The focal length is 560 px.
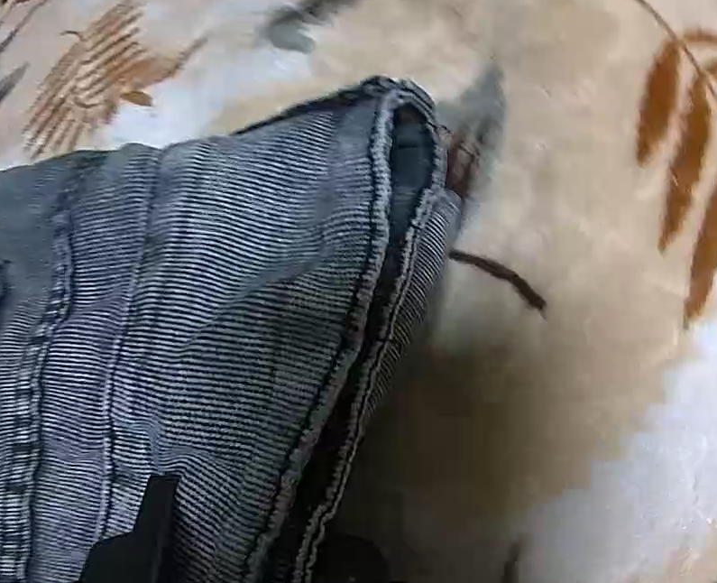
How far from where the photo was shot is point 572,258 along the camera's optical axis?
0.139 m

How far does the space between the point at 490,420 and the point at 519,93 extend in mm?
98

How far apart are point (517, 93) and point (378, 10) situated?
0.092 m

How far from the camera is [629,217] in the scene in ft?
0.443

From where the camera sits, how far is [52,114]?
0.301m

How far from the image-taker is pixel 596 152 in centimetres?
14.2

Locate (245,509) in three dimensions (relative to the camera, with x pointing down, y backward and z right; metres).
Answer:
(0.044, -0.105, -0.022)

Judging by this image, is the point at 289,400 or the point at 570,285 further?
the point at 570,285

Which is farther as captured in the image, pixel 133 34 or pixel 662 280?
pixel 133 34

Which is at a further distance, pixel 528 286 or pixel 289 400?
pixel 528 286

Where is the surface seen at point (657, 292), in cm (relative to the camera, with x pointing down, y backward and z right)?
(-0.1, -12.8, 7.8)

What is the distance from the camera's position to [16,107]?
330 millimetres

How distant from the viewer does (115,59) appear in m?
0.299

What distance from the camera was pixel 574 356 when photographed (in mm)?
130

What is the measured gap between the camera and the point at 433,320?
0.151 meters

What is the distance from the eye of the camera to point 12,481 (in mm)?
130

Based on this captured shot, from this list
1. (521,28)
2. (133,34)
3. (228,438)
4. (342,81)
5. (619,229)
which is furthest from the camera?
(133,34)

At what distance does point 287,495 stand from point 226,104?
165 mm

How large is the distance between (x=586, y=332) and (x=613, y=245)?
2.5cm

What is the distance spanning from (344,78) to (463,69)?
4.5 cm

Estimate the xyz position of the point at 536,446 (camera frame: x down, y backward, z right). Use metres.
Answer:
(0.035, -0.125, 0.044)

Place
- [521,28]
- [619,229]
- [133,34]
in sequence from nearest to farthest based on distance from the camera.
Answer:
[619,229], [521,28], [133,34]

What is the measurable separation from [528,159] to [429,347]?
0.062m
